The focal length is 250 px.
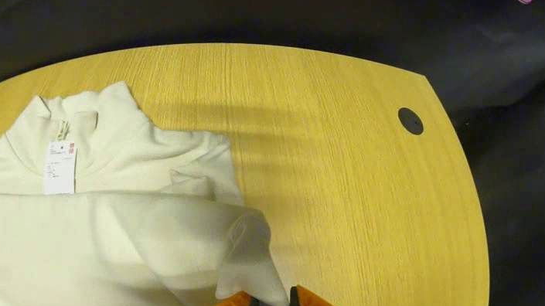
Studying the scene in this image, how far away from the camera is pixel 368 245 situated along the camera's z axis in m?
0.235

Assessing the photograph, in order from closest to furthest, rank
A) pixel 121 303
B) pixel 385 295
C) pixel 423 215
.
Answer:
pixel 121 303 → pixel 385 295 → pixel 423 215

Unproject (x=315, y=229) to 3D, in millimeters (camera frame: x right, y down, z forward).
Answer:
(42, 85, 232)

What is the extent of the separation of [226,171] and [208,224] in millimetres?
64

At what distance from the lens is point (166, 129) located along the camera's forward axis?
0.246 metres

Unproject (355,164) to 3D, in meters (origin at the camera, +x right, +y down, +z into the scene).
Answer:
(0.098, 0.014, 0.279)

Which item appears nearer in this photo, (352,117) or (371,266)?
(371,266)

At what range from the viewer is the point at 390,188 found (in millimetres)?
276

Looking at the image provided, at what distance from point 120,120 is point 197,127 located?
0.086 metres

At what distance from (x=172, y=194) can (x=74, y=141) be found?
134 millimetres

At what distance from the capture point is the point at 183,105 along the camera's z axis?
26.6cm

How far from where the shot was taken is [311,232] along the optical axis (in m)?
0.229

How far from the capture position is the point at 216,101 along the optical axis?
277 mm

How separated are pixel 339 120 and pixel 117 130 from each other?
0.846ft

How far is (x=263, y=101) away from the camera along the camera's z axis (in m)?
0.291

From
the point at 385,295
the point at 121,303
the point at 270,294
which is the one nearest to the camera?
the point at 270,294

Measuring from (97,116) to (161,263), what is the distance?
191 mm

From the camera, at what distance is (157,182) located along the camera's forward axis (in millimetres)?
212

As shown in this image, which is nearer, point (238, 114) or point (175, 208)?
point (175, 208)

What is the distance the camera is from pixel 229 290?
12.6 centimetres

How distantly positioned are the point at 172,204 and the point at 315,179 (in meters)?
0.148

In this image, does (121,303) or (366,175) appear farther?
(366,175)

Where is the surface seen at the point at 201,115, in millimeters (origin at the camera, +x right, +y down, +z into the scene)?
(-78, -49, 265)
